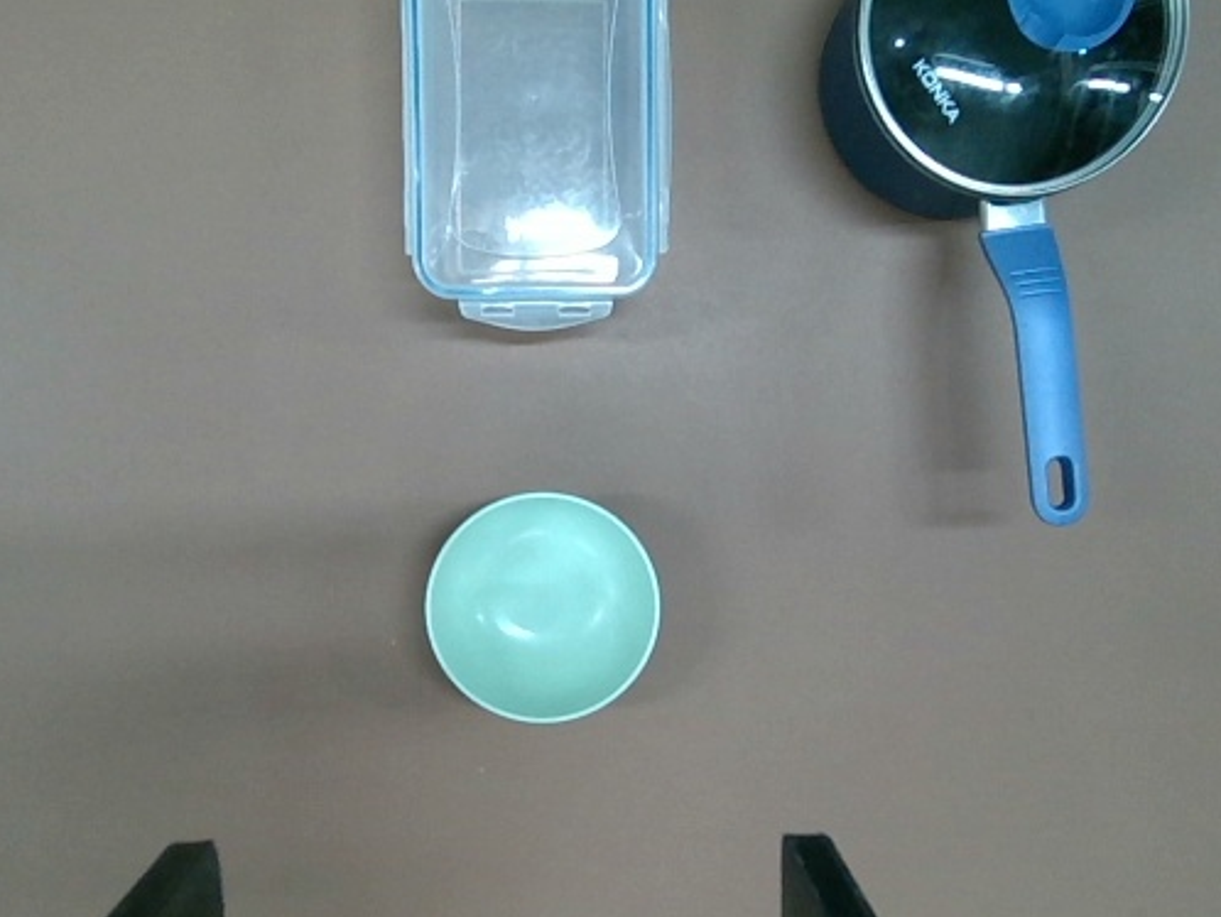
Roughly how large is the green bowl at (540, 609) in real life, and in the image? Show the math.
True size ≈ 14.1 cm
Opposite edges: (425, 609), (660, 609)
Size in the image = 660 - 425 = 235 px
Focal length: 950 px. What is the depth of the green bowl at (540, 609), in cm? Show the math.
Distance = focal length × true size / size in the image = 950 × 14.1 / 235 = 57.0 cm
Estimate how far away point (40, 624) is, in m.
0.593
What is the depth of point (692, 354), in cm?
59.2
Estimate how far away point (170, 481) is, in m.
0.586
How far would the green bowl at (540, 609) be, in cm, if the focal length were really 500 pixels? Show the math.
Distance = focal length × true size / size in the image = 500 × 14.1 / 235 = 30.0 cm
